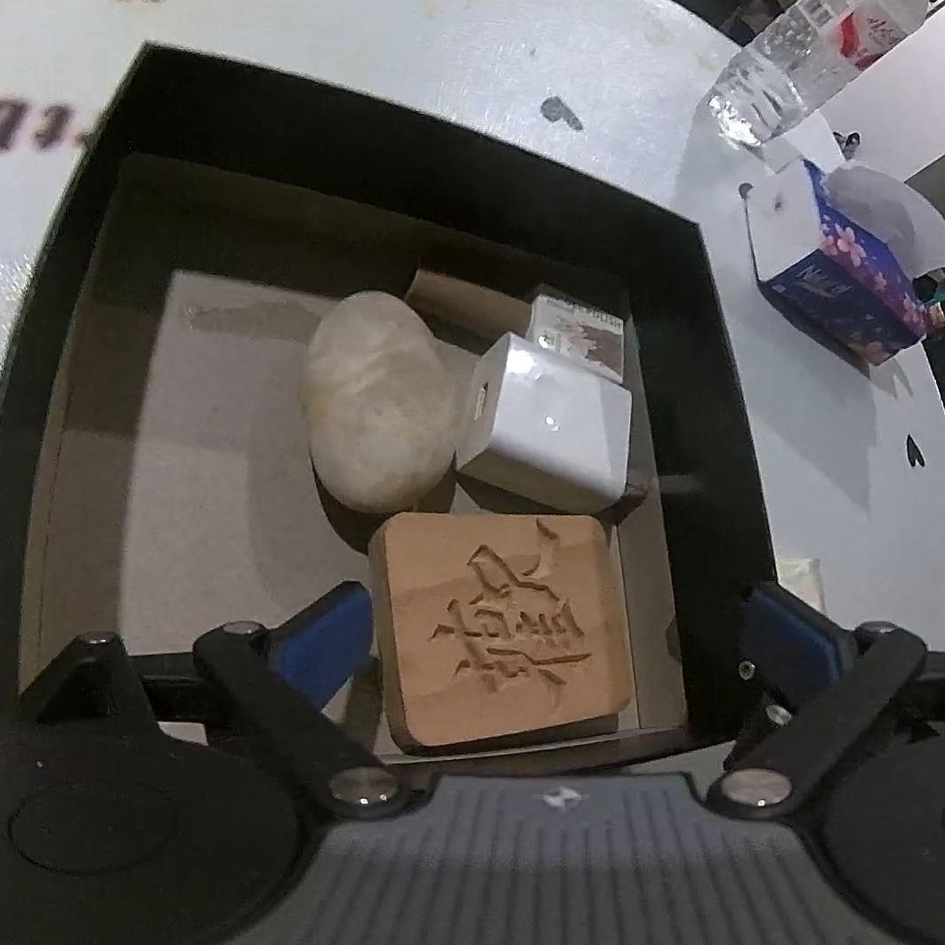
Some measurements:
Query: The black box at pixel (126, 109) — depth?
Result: Approximately 13.2 cm
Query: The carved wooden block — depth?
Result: Approximately 18.1 cm
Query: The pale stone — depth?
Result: Approximately 17.4 cm
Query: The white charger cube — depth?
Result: Approximately 20.5 cm
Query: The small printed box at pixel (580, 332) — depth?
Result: Approximately 24.0 cm
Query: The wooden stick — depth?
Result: Approximately 22.0 cm
